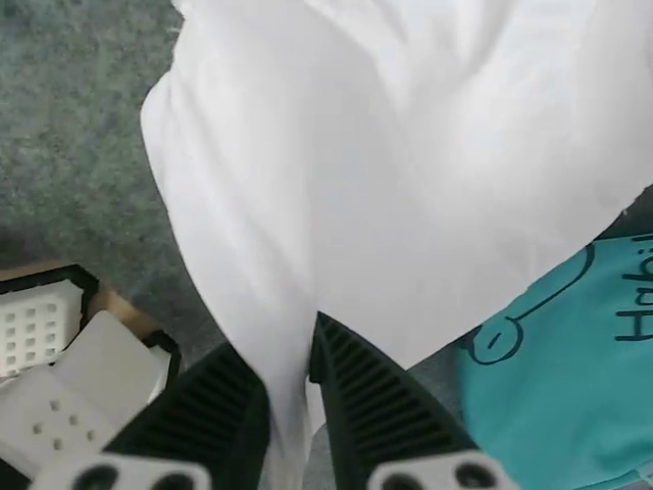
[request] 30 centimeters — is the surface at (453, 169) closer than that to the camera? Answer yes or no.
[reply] Yes
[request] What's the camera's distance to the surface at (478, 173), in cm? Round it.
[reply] I'd estimate 20 centimeters.
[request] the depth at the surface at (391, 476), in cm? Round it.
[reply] Somewhere near 7 centimeters.
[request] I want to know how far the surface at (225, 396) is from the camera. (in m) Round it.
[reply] Close to 0.10 meters.
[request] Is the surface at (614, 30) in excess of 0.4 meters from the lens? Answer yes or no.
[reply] No
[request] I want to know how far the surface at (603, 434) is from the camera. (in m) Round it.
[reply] About 0.24 meters.
